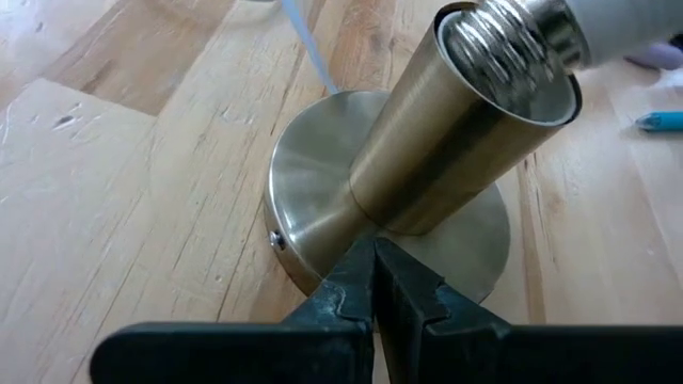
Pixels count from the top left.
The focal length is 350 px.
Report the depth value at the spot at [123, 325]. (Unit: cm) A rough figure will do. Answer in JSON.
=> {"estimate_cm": 10}
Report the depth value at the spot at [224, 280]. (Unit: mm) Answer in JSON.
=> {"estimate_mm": 114}
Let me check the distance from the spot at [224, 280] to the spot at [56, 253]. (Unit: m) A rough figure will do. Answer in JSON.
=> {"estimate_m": 0.05}
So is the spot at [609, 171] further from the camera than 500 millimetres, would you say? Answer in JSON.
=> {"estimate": false}
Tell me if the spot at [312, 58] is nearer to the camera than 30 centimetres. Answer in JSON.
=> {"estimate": true}
